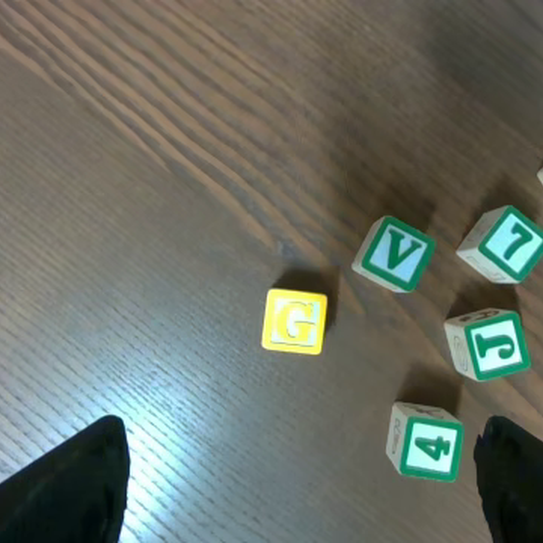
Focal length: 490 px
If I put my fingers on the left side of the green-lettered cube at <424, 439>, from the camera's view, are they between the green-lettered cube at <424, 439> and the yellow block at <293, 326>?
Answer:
yes
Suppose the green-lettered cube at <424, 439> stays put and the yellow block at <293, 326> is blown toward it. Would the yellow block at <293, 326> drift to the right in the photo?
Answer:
yes
